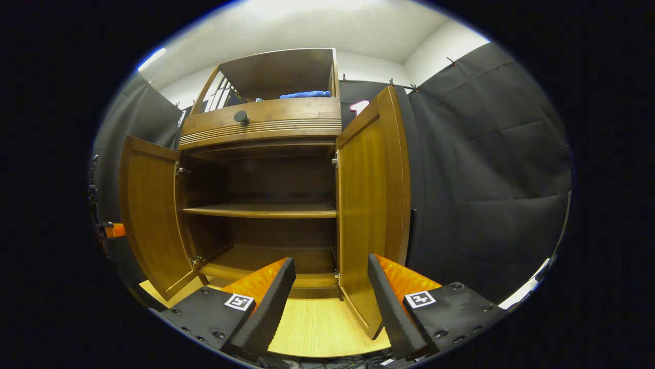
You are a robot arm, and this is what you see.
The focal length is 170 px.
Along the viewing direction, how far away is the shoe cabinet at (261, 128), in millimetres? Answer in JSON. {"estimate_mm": 399}
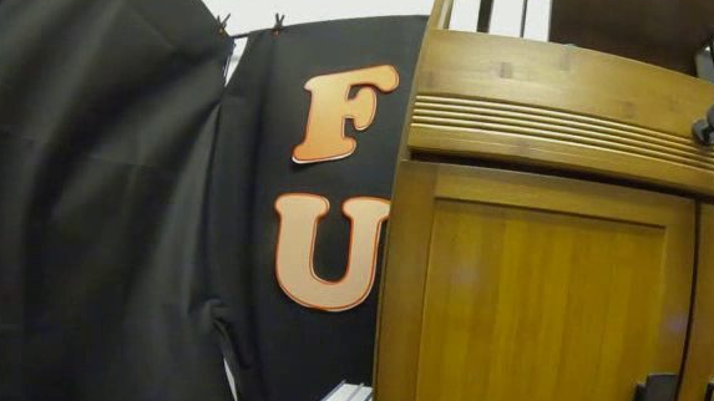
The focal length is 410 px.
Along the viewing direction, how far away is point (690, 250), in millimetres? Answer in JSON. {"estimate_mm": 235}
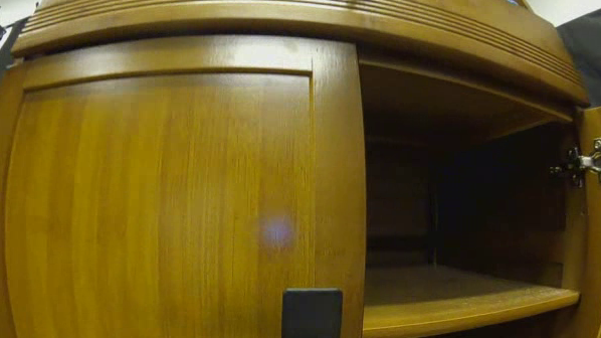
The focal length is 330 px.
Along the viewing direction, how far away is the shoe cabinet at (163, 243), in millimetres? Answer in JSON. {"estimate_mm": 158}
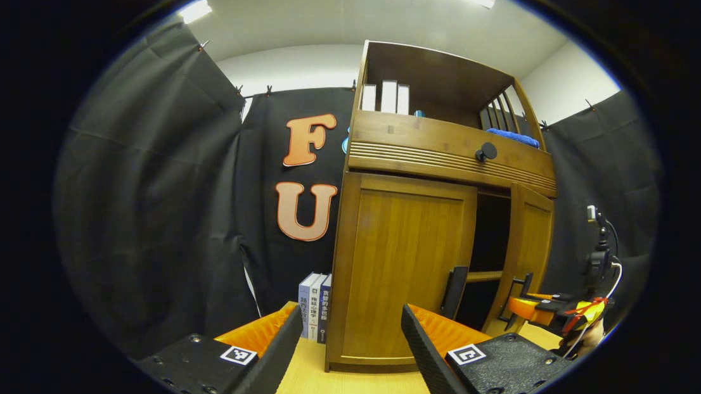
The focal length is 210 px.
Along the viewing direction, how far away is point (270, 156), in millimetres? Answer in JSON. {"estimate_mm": 959}
